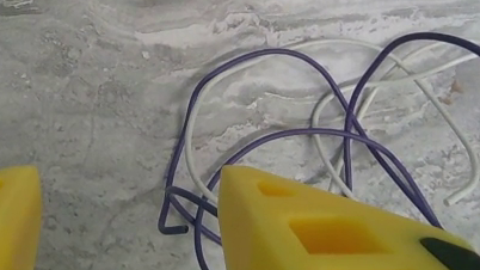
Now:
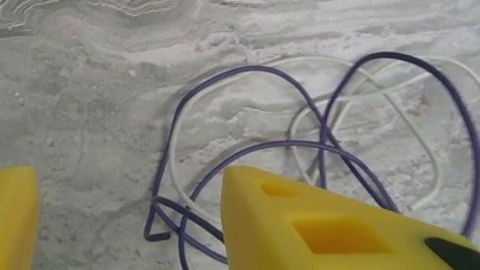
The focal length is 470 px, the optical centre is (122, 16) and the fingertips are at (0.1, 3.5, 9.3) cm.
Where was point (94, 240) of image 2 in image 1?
[105, 231]
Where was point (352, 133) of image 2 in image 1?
[378, 121]
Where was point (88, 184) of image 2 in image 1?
[99, 172]
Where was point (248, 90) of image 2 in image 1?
[269, 74]
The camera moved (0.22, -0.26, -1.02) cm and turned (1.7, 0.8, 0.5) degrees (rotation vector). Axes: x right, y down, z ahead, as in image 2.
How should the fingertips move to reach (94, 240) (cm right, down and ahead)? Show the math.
Match in image 1: (105, 231)
Lens distortion: small
Corrected for the turn = (105, 231) rotated by (-1.7, -0.8, -0.5) degrees = (100, 248)
Shift in y = 248 - 240 = 8 px, too small to triangulate
Depth ≈ 14.3 cm
Right of the camera = (x - centre x) × depth / focal length = (94 - 122) × 14.3 / 470 = -0.9 cm
Down from the camera = (y - centre y) × depth / focal length = (240 - 16) × 14.3 / 470 = 6.8 cm
Offset = (right, down, depth) - fingertips = (-0.9, 6.8, 14.3) - (0.1, 3.5, 9.3) = (-1.0, 3.3, 5.0) cm
Would the fingertips close on that exact spot? no
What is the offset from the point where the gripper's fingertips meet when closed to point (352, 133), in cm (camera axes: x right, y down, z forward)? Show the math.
Match in image 1: (378, 121)
Lens distortion: small
Corrected for the turn = (378, 121) rotated by (-1.7, -0.8, -0.5) degrees = (372, 133)
Shift in x = 372 - 352 = 20 px
Pixels from centre = 372 - 122 = 250 px
Depth = (focal length × move right - pixels from centre × move ahead) / shift = (470 × 0.22 - 250 × (-1.02)) / 20 = (103.4 - (-255)) / 20 = 358.4 / 20 = 17.9 cm
Right of the camera = (x - centre x) × depth / focal length = (352 - 122) × 17.9 / 470 = 8.8 cm
Down from the camera = (y - centre y) × depth / focal length = (133 - 16) × 17.9 / 470 = 4.5 cm
Offset = (right, down, depth) - fingertips = (8.8, 4.5, 17.9) - (0.1, 3.5, 9.3) = (8.7, 1.0, 8.6) cm
Would the fingertips close on that exact spot? no
